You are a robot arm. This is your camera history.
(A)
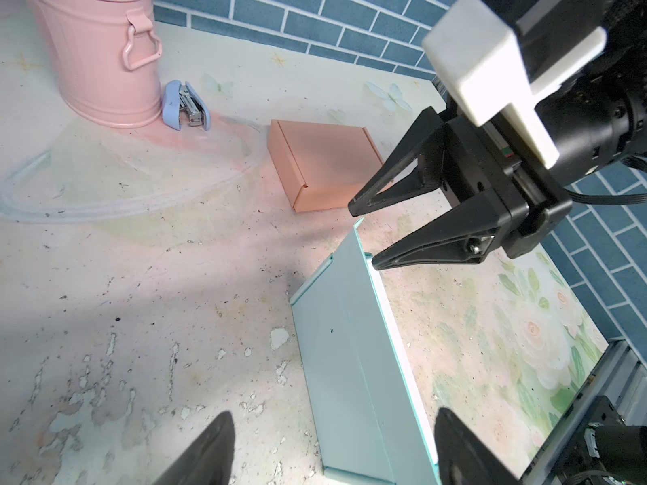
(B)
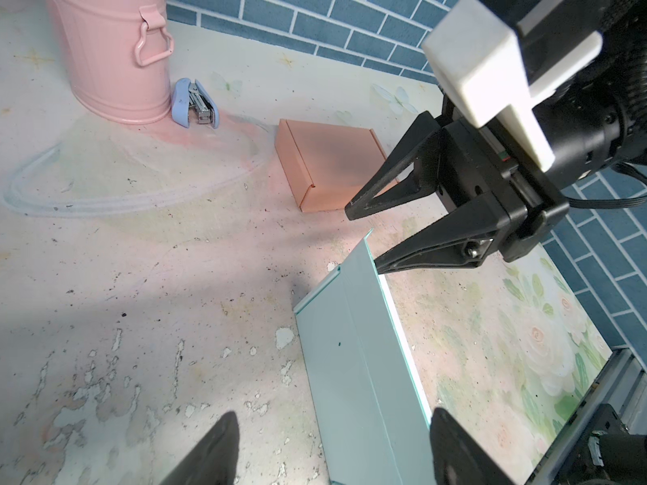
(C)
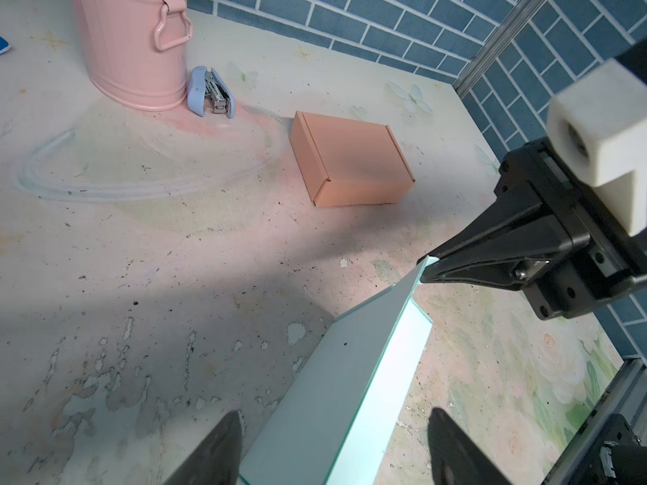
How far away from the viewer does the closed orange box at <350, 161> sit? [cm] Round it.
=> 35 cm.
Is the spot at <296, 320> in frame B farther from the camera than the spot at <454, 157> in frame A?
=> Yes.
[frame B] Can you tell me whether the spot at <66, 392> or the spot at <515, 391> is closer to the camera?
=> The spot at <66, 392>.
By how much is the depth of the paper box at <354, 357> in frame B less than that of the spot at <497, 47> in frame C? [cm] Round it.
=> 52 cm.
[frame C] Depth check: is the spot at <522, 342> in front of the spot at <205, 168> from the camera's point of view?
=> No.
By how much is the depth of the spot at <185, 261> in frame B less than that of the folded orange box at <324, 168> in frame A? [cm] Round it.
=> 9 cm.
